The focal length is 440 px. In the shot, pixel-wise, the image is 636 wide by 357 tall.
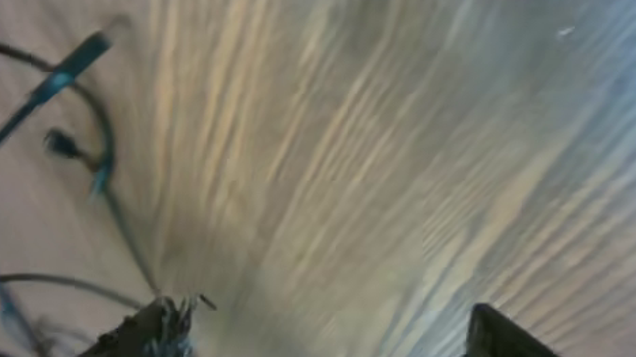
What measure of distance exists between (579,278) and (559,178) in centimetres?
6.0

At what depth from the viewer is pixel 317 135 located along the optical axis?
0.196m

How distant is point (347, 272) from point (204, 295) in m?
0.158

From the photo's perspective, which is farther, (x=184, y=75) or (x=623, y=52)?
(x=184, y=75)

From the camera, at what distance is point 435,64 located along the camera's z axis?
0.151 metres

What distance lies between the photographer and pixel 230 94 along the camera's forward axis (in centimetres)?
20.0

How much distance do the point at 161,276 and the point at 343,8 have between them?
0.301 m

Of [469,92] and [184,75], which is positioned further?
[184,75]

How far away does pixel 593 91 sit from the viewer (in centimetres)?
13.6

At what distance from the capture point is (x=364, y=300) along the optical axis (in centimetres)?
27.8

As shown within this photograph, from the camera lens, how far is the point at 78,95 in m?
0.245

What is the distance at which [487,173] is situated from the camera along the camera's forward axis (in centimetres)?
17.5

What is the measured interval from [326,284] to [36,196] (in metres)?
0.254

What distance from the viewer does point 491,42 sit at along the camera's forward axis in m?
0.139

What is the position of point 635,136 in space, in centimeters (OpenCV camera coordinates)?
(10.5, -1.4, 14.1)

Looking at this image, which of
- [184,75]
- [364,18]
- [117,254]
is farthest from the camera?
[117,254]

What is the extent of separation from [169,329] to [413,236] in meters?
0.154

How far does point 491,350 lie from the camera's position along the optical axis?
3.22 inches

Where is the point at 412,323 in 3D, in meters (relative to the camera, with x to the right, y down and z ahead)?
(0.059, 0.090, 0.274)

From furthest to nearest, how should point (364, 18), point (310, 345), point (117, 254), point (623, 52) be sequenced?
1. point (117, 254)
2. point (310, 345)
3. point (364, 18)
4. point (623, 52)

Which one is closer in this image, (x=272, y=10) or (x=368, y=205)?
(x=272, y=10)

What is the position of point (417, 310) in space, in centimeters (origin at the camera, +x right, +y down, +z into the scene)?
(6.0, 7.8, 26.2)

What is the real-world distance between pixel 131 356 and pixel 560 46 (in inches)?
5.44
